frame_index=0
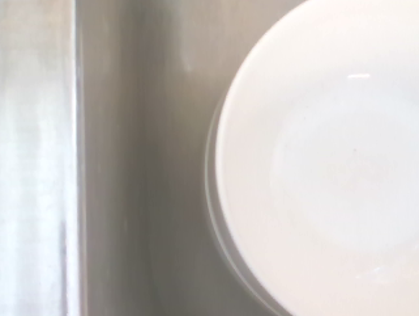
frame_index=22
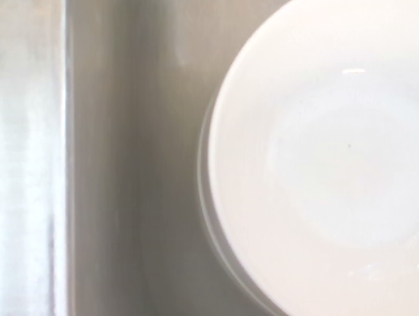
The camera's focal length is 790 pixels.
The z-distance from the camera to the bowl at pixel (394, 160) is 350 millimeters.
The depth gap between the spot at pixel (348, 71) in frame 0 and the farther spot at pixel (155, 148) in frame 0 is 70 millimeters.
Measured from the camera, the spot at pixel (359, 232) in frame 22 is 346 millimeters away.
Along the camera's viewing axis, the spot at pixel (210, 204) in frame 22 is 319 millimeters out.
